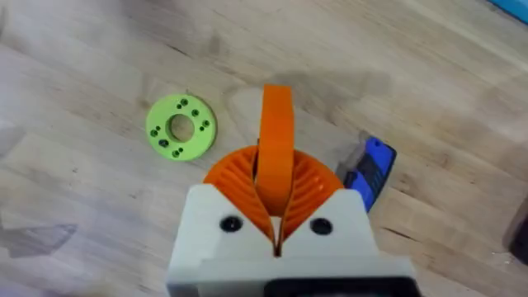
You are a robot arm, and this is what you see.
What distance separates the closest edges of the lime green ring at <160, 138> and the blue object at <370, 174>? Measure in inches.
7.2
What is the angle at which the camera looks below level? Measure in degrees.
80
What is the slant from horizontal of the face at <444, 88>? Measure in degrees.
0
